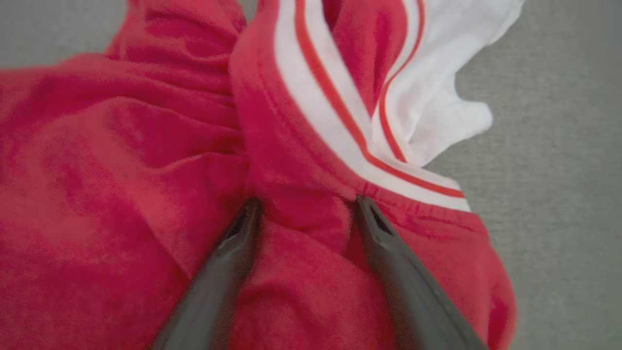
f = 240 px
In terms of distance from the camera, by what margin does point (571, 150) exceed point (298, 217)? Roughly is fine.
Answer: Approx. 5 cm
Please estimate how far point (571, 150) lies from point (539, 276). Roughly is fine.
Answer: Approx. 8 cm
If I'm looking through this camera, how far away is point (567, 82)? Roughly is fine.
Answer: Approx. 16 cm
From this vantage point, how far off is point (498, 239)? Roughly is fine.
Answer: Approx. 13 cm
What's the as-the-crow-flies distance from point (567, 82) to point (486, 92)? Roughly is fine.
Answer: Approx. 7 cm
